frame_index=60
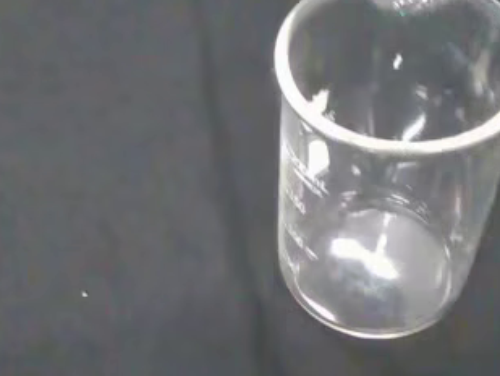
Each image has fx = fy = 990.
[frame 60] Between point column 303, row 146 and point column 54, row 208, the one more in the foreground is point column 303, row 146.
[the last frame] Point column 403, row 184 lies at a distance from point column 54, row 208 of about 14.1 cm.
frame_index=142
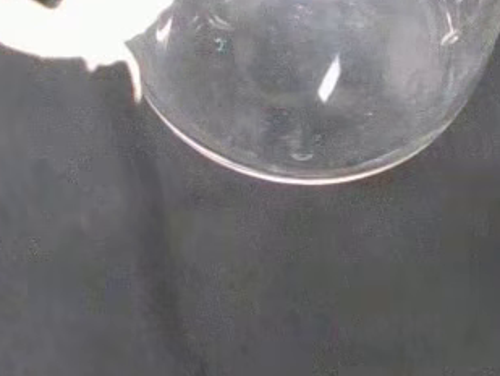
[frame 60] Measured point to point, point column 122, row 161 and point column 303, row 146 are 11.2 cm apart.
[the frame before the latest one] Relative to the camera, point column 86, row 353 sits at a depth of 32.1 cm.
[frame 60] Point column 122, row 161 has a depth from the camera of 36.4 cm.
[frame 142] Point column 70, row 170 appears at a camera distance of 20.9 cm.
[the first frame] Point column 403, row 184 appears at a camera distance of 26.6 cm.
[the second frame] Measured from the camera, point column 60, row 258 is 19.7 cm away.
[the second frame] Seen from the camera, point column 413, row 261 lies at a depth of 20.5 cm.
